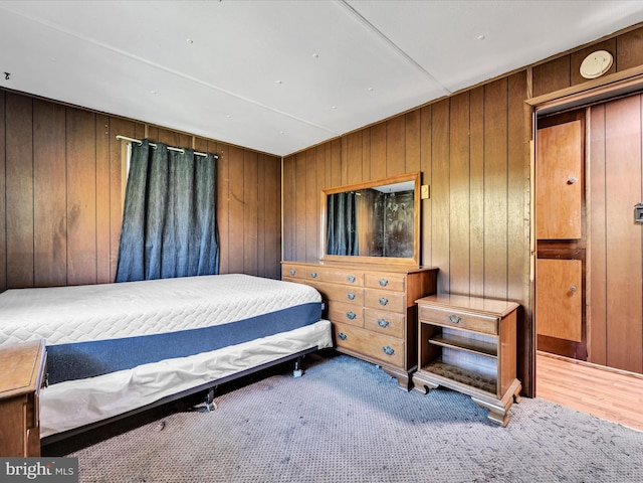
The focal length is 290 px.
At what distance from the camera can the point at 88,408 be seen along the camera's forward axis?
1581mm

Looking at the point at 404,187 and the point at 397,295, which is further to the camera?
the point at 404,187

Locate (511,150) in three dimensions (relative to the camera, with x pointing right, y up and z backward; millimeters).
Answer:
(1464, 699, -2246)

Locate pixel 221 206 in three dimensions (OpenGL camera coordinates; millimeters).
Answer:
(-1272, 441, -3715)

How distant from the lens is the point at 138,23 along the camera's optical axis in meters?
1.71

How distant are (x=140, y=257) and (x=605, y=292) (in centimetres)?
448

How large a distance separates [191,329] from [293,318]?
2.82ft

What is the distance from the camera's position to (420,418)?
6.31ft

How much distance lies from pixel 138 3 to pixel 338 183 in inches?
94.9

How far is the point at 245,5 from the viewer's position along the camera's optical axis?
5.21 feet

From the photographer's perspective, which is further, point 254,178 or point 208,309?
point 254,178

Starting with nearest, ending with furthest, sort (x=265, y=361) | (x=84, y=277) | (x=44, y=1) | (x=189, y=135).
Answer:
(x=44, y=1), (x=265, y=361), (x=84, y=277), (x=189, y=135)

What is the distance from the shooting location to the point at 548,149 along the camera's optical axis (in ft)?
9.67

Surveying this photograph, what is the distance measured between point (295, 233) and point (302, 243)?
0.20 metres

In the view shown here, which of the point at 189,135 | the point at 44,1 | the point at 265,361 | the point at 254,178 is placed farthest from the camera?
the point at 254,178

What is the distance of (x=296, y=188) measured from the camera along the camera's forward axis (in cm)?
415

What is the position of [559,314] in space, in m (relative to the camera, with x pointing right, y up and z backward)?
(2.37, -0.73, -2.92)

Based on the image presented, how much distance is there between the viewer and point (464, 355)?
238 centimetres

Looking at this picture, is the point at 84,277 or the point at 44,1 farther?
the point at 84,277

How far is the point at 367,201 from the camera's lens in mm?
3234

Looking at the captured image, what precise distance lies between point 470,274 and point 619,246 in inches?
55.2

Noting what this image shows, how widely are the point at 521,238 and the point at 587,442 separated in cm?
128

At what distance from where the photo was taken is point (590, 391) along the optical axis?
225 centimetres
